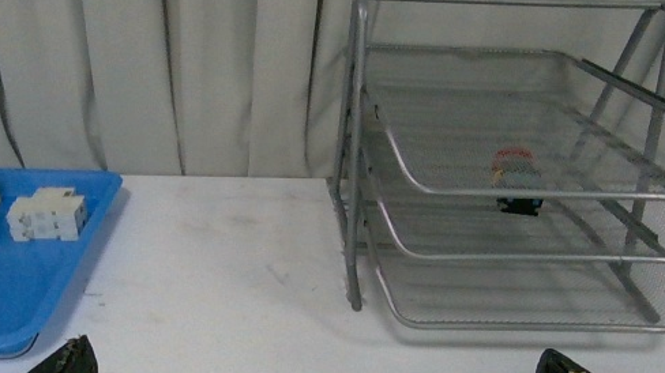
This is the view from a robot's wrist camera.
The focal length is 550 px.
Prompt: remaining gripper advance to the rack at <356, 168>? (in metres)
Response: 0.394 m or so.

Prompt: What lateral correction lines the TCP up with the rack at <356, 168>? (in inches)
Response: Best guess: 3.3 in to the right.

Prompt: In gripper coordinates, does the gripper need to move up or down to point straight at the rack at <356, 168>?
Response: You'd move down.

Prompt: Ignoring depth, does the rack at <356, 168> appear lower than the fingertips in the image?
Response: No.

